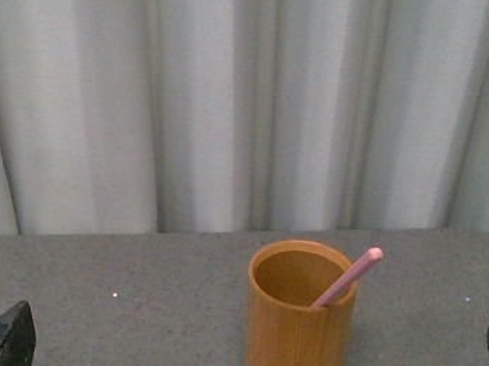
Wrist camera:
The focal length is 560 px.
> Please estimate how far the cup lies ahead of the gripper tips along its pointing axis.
Measured along the approach axis, the fingertips are short of the cup by 0.215 m.
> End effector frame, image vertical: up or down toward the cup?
In the wrist camera frame, the gripper points at the cup by going down.
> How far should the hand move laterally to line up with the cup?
The horizontal offset in the image from the tool tip to the cup is 0.058 m right.
